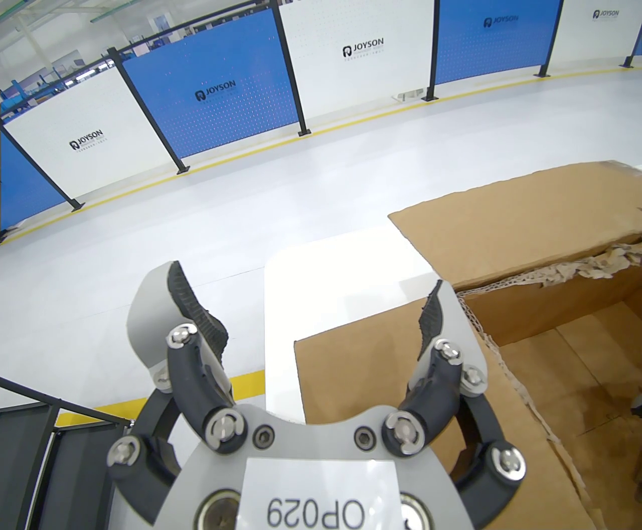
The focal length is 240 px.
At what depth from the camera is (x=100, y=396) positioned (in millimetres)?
1099

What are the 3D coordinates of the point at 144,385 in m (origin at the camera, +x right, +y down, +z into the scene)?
(-0.792, 0.544, 1.098)

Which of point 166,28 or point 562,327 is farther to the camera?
point 166,28

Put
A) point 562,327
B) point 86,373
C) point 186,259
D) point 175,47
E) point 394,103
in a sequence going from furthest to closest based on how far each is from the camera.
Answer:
point 394,103
point 175,47
point 186,259
point 86,373
point 562,327

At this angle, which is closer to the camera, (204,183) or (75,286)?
(75,286)

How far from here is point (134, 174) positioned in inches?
97.94

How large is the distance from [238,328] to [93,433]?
73.1 centimetres

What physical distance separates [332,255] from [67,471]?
1369 millimetres

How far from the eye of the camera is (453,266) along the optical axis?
0.601 ft

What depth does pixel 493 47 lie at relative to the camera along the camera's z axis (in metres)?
2.228

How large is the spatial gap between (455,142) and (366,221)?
114.9 centimetres

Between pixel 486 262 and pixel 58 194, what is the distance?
379.5 centimetres

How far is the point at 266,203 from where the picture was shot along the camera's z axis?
179.2 cm

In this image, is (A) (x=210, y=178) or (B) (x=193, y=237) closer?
(B) (x=193, y=237)

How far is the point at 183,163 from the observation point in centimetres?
251.2

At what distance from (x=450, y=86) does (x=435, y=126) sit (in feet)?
2.921

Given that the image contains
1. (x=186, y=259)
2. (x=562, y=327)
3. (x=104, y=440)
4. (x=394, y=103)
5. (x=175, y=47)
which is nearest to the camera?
(x=562, y=327)

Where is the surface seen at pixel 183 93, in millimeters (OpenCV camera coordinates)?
(-1167, -1616, 2100)

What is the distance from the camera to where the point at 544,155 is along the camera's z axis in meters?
1.539

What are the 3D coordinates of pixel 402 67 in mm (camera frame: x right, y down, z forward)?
(892, -1999, 2265)

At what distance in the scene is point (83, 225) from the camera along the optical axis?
220.0 centimetres

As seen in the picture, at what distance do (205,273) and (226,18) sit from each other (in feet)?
6.937

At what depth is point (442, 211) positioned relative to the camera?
0.766 feet
